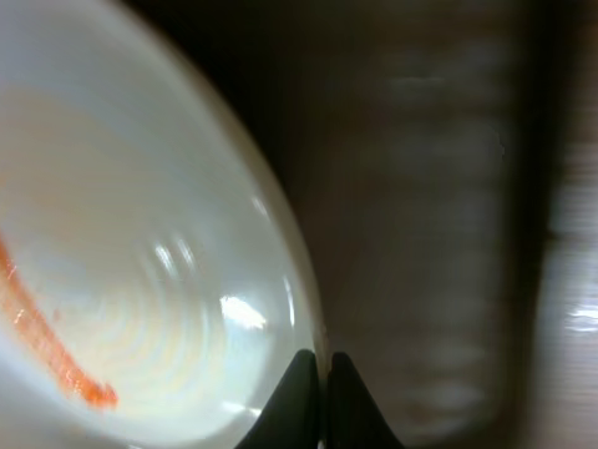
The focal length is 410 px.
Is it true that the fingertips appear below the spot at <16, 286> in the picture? Yes.
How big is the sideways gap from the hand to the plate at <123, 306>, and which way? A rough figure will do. About 6 centimeters to the left, I think.
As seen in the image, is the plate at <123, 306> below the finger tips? No.
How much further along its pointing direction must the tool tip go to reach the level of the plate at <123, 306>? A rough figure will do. Around 3 centimeters to go.
